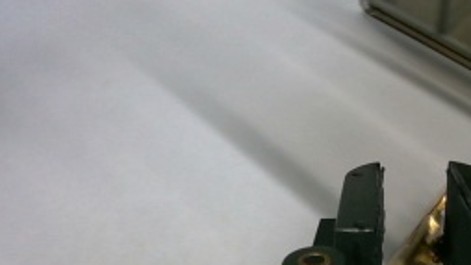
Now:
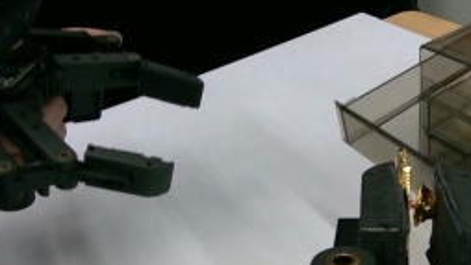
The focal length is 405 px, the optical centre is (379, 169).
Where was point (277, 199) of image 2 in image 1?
[91, 73]
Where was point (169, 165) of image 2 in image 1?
moved
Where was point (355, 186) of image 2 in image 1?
[246, 47]
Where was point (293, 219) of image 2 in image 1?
[124, 110]
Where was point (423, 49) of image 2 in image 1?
out of view
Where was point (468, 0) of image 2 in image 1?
out of view
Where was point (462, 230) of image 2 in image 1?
on the gripper
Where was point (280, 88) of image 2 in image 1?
out of view
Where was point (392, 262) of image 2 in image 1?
on the gripper
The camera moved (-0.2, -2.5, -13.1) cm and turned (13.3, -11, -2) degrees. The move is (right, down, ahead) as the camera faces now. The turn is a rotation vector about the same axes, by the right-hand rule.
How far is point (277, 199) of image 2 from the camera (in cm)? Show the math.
In image 1: (91, 73)
Lens distortion: small
Corrected for the turn = (91, 73) rotated by (-13.3, 11, 2) degrees = (203, 166)
Disparity in x = 203 − 277 = -74 px
Pixels from centre = 203 − 379 = -176 px
Depth = (focal length × move right − pixels from centre × move ahead) / disparity = (405 × (-0.2) − (-176) × (-13.1)) / (-74) = (-81 − 2305.6) / (-74) = -2386.6 / (-74) = 32.3 cm
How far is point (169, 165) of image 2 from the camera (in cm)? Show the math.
In image 1: it moved, so can't triangulate
Estimated depth ≈ 21.2 cm
